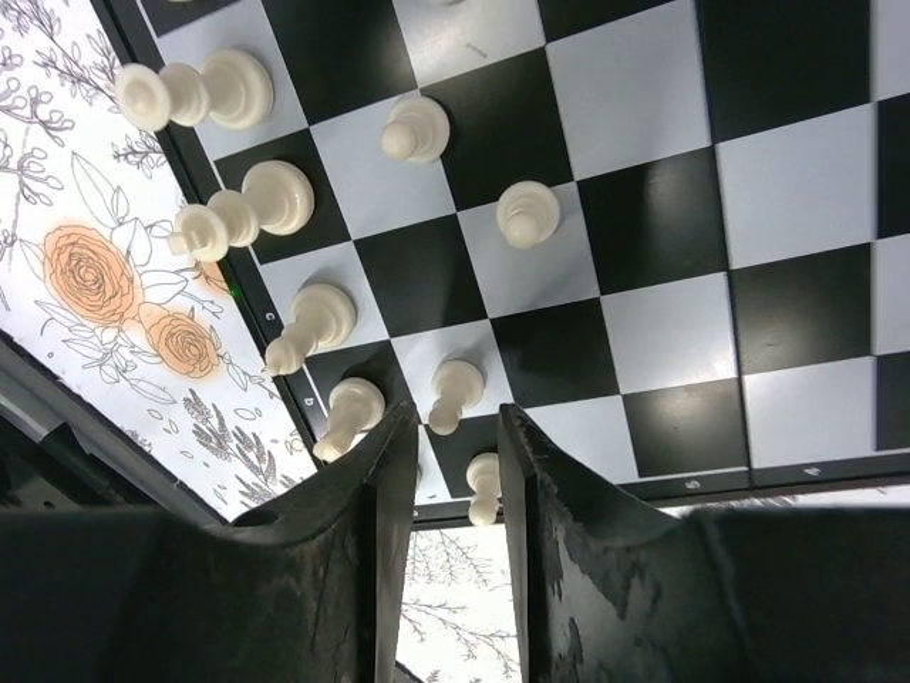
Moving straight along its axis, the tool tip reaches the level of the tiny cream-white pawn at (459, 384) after 0.017 m.
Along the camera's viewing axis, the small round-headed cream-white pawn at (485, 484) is 0.179 m out.
